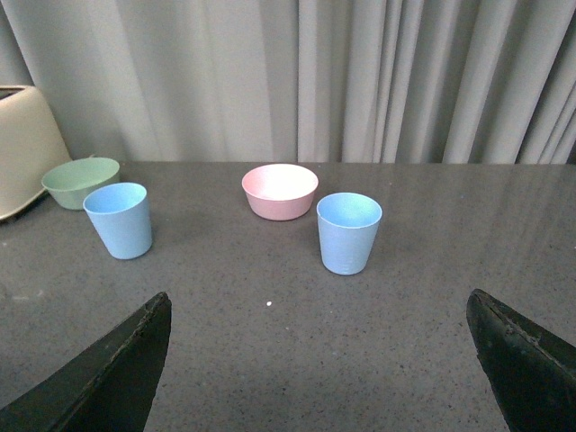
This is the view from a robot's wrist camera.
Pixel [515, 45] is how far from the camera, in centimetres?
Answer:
60.9
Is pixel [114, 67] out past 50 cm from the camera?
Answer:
Yes.
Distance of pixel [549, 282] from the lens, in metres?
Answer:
0.434
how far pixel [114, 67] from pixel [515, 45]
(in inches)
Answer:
27.6
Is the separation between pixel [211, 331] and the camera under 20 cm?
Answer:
No.
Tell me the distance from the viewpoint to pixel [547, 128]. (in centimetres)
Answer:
66.3
